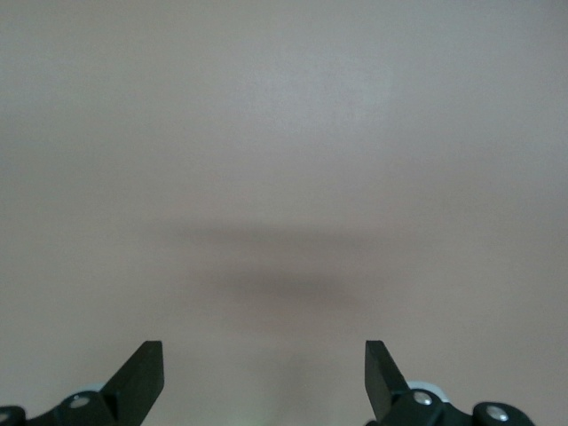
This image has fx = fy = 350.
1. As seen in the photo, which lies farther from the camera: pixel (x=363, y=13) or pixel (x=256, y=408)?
Pixel (x=256, y=408)
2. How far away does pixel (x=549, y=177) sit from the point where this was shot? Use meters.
Approximately 0.544 meters
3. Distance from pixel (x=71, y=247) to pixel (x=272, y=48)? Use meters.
Approximately 0.471 meters
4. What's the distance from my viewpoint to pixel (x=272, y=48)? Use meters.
Approximately 0.522 meters
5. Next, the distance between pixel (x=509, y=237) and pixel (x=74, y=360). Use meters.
Approximately 0.793 meters
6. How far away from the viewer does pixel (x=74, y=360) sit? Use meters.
Approximately 0.624 meters
